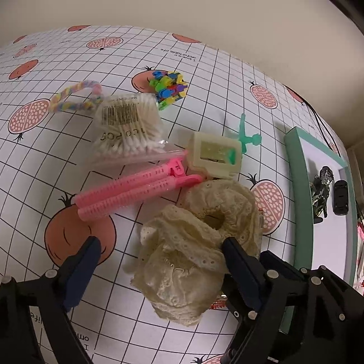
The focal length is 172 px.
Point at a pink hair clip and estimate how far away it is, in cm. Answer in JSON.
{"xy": [132, 190], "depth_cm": 13.5}
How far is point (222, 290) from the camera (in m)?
0.109
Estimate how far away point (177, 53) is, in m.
0.238
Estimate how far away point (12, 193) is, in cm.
13.7
